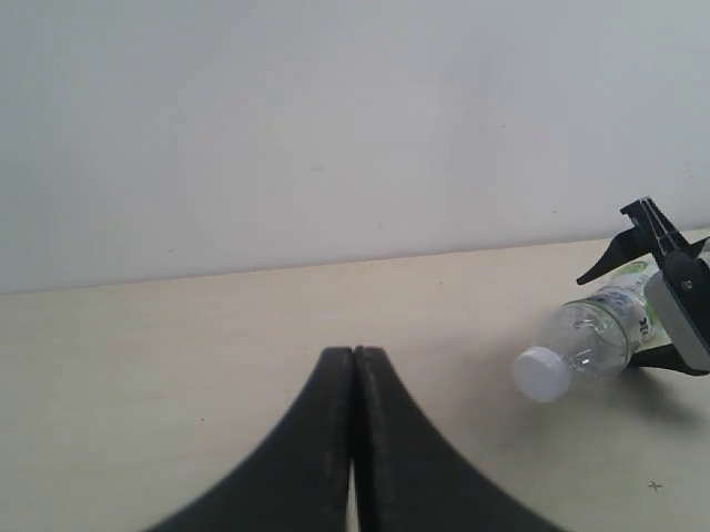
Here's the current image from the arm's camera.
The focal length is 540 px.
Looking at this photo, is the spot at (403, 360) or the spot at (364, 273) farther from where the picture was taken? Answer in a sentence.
In this photo, of the spot at (403, 360) and the spot at (364, 273), the more distant one is the spot at (364, 273).
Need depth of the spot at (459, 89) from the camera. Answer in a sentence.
The camera sees the spot at (459, 89) at a depth of 25.7 inches.
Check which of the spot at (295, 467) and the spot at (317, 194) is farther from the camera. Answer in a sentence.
In terms of distance to the camera, between the spot at (295, 467) and the spot at (317, 194) the larger belongs to the spot at (317, 194).
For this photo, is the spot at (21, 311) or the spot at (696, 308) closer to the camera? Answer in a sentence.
Comparing how far the spot at (21, 311) and the spot at (696, 308) are from the camera, the nearer is the spot at (696, 308).
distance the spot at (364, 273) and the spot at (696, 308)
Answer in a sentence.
The actual distance between the spot at (364, 273) and the spot at (696, 308) is close to 15.4 inches.
